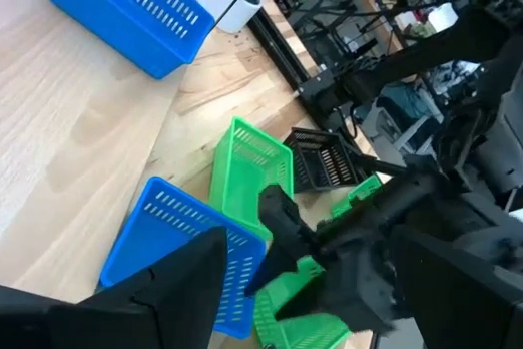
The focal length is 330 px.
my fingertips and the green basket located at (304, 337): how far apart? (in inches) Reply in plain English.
Estimated at 14.6 inches.
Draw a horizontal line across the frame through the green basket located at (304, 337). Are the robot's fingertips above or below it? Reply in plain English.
In the frame, the robot's fingertips are above the green basket located at (304, 337).
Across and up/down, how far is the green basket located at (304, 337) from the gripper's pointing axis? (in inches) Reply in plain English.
Go 0.9 inches right and 11.2 inches down.
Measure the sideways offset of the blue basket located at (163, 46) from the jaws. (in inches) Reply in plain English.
Close to 5.4 inches left.
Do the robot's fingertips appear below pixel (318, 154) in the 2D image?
Yes.
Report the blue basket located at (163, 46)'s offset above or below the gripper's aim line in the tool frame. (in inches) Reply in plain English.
Around 3.0 inches up, I think.
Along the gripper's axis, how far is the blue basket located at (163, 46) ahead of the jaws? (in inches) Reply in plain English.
About 11.1 inches.
